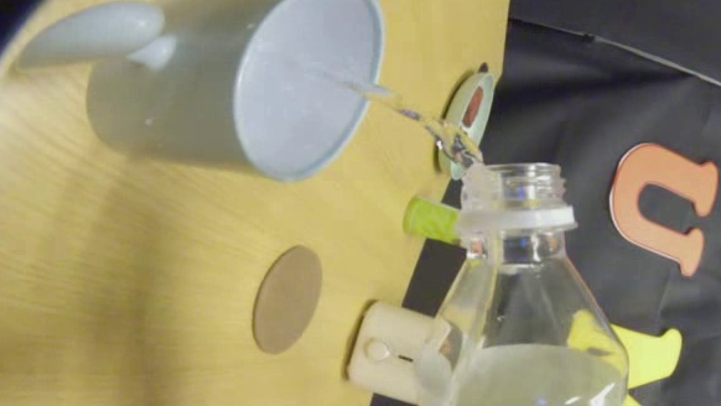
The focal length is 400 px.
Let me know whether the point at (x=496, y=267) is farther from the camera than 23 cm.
no
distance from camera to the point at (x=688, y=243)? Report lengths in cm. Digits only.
67.6
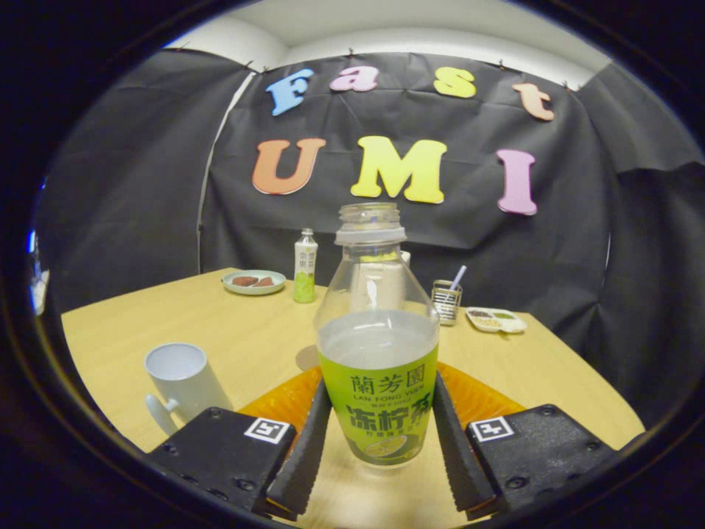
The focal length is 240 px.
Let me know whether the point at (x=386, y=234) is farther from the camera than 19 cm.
no
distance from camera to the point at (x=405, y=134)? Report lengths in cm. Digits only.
73.0
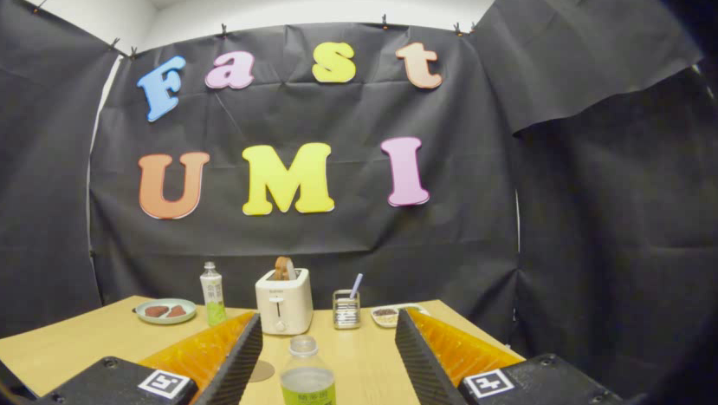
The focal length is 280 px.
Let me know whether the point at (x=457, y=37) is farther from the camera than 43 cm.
yes
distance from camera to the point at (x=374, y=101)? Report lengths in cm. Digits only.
100.6
